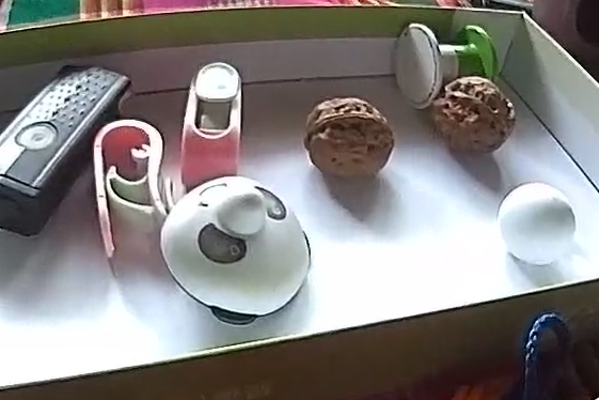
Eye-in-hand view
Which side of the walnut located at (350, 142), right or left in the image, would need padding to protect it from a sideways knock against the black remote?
left

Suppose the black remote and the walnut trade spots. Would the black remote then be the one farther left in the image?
no

